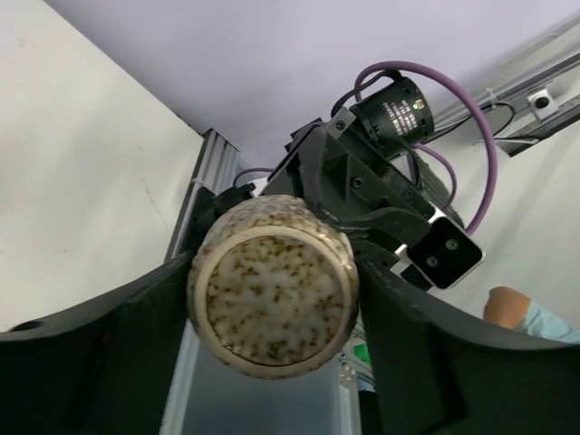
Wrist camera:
| the speckled cup left/right from fingers | right: 2 mm |
